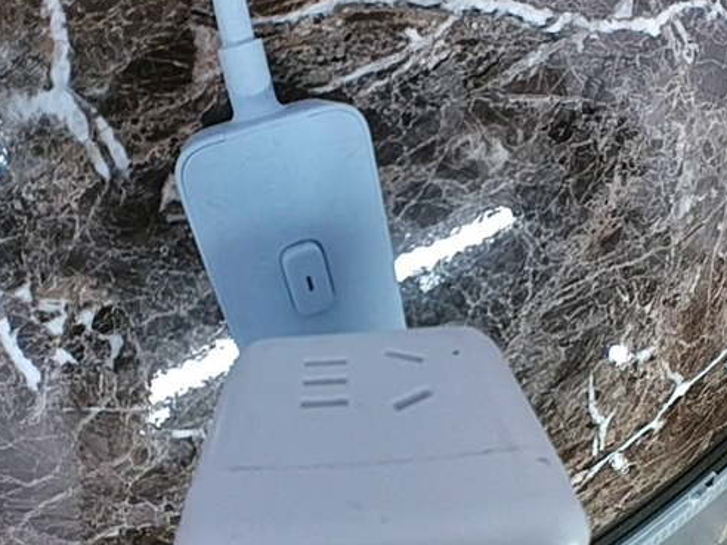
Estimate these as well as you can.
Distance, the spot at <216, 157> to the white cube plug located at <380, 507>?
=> About 0.076 m
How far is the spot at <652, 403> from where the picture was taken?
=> About 0.256 m
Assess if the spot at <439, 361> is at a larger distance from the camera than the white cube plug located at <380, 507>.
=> Yes
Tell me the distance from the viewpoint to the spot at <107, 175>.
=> About 0.119 m
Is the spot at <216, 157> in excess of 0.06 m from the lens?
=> Yes
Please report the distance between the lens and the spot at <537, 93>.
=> About 0.150 m
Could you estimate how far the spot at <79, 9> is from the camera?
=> About 0.099 m
